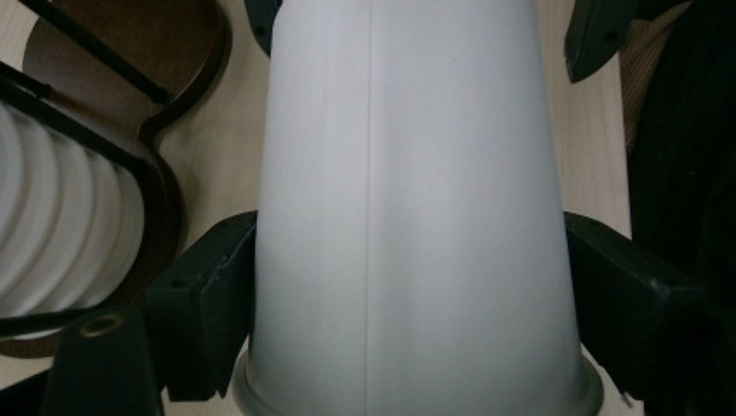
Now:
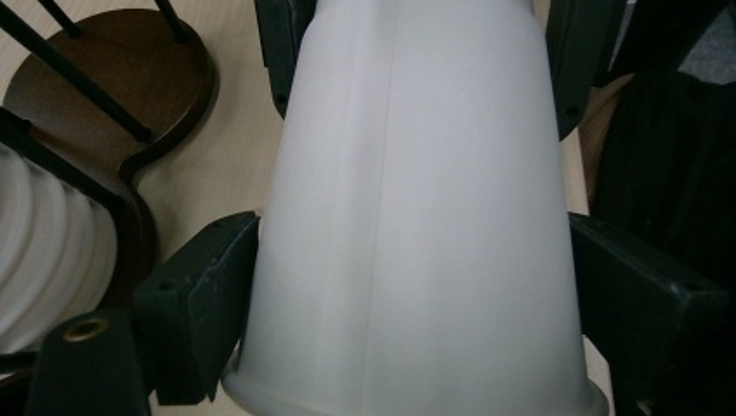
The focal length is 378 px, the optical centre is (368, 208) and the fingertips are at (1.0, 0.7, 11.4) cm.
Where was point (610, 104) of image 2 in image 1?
[660, 39]
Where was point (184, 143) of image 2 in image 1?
[201, 101]
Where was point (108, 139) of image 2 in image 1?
[126, 101]
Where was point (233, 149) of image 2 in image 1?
[249, 107]
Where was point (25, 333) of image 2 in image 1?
[70, 292]
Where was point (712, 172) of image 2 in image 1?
out of view
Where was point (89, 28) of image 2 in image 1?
out of view
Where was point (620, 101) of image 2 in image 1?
[671, 35]
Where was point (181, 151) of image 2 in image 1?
[198, 111]
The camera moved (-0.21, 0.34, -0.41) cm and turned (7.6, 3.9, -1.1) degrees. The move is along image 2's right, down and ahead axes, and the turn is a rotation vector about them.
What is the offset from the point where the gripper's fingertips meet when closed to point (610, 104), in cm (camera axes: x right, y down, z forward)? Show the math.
Match in image 1: (660, 39)
Lens distortion: small
Corrected for the turn = (660, 39) rotated by (-7.6, -3.9, 1.1) degrees = (611, 107)
Parallax in y = 107 - 104 = 3 px, too small to triangulate
Depth ≈ 25.2 cm
Right of the camera ≈ 16.3 cm
Down from the camera ≈ -7.0 cm
Offset = (right, down, depth) - fingertips = (16.3, -7.0, 25.2) - (1.0, 0.7, 11.4) = (15.3, -7.7, 13.8) cm
Between the fingers? no
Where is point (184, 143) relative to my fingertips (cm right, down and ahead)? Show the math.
Match in image 1: (201, 101)
Lens distortion: small
Corrected for the turn = (201, 101) rotated by (-7.6, -3.9, 1.1) degrees = (176, 148)
Parallax in x = 176 - 184 = -8 px, too small to triangulate
Depth ≈ 19.6 cm
Right of the camera = (x - centre x) × depth / focal length = (184 - 368) × 19.6 / 378 = -9.5 cm
Down from the camera = (y - centre y) × depth / focal length = (143 - 208) × 19.6 / 378 = -3.4 cm
Offset = (right, down, depth) - fingertips = (-9.5, -3.4, 19.6) - (1.0, 0.7, 11.4) = (-10.5, -4.1, 8.2) cm
Between the fingers? no
